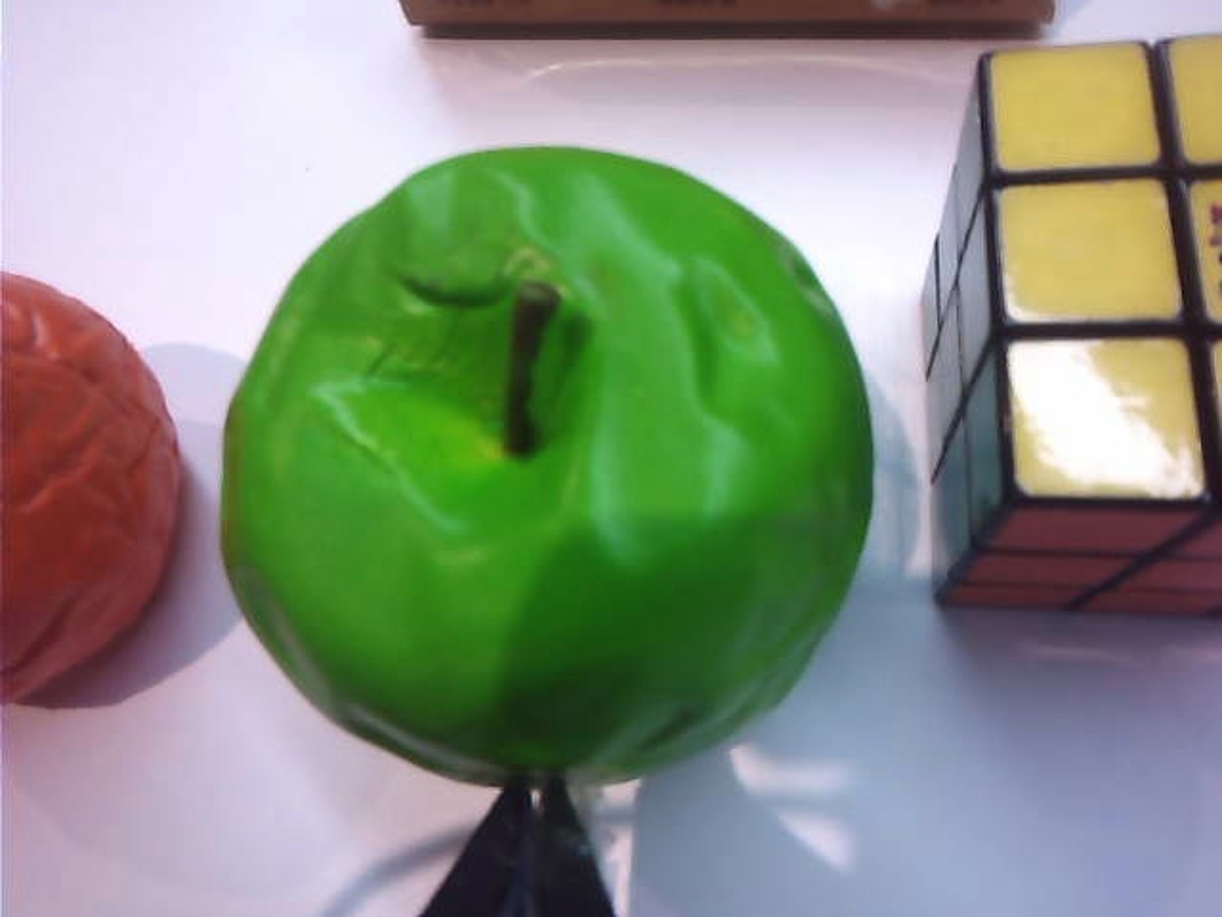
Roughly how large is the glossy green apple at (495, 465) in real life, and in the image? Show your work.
Actual span ~ 7.2 cm
Opposite edges: (226, 465), (871, 465)
Apparent span = 871 - 226 = 645 px
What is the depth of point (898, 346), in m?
0.154
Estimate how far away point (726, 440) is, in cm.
8.3
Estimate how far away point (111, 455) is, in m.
0.136
